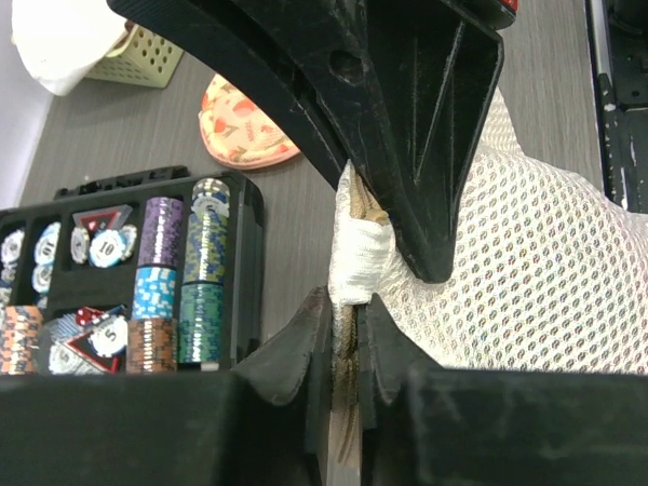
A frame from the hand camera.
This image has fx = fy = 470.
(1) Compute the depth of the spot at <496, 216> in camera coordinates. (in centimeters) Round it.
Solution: 16 centimeters
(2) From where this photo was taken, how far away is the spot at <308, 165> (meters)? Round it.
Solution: 0.51 meters
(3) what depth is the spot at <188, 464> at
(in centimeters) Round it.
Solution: 3 centimeters
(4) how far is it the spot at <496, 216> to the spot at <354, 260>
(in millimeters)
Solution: 60 millimeters
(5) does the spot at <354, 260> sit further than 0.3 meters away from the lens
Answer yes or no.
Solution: No
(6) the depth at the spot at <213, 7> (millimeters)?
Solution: 106 millimeters
